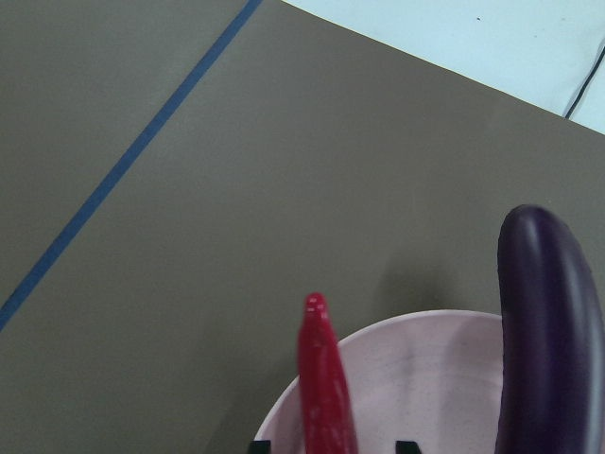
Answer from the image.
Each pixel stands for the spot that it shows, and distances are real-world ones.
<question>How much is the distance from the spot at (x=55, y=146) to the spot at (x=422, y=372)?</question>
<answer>28.2 cm</answer>
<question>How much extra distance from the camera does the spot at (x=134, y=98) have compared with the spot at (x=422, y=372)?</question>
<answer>8.1 cm</answer>
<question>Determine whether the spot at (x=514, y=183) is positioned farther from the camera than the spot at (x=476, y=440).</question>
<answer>yep</answer>
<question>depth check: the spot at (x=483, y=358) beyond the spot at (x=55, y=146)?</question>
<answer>nope</answer>
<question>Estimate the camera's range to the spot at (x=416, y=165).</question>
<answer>30.0 cm</answer>
